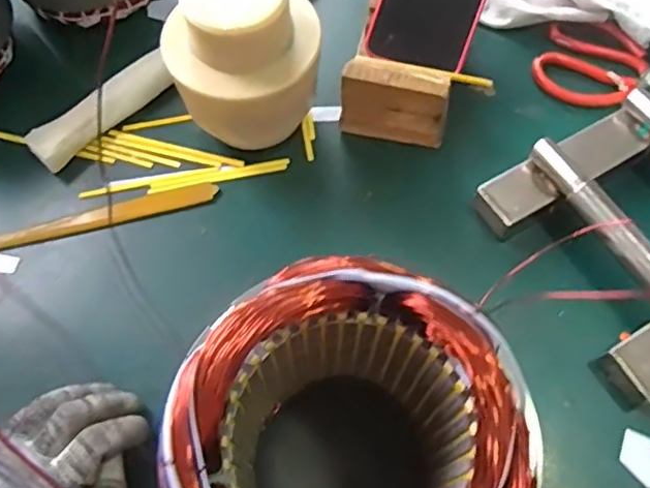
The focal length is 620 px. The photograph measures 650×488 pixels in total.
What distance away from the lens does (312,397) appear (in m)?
0.40

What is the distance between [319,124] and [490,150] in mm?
139

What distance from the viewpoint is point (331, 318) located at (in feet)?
0.93

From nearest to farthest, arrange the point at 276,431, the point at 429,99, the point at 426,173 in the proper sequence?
the point at 276,431 < the point at 429,99 < the point at 426,173

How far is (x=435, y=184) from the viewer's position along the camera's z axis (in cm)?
48.9

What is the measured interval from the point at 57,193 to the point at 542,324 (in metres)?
0.37

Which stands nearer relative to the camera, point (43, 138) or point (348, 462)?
point (348, 462)

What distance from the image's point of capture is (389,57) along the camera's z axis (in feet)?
1.62

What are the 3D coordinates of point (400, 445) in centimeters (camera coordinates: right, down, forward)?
(4.8, 12.7, 39.8)

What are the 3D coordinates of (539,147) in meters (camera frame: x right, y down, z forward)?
(0.154, -0.070, 0.442)

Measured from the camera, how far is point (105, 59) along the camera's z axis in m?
0.55

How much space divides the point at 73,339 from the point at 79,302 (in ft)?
0.09

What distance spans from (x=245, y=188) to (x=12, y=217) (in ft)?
0.57

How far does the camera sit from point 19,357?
424 mm

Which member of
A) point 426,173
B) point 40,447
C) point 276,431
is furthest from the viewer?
point 426,173

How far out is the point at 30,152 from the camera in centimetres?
47.8

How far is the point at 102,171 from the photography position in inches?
18.83

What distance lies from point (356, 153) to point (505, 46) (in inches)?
6.84

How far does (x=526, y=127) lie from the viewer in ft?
1.65

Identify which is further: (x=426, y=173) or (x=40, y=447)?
(x=426, y=173)

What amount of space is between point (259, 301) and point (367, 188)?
250 mm

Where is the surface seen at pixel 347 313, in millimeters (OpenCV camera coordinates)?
(10, 31, 283)
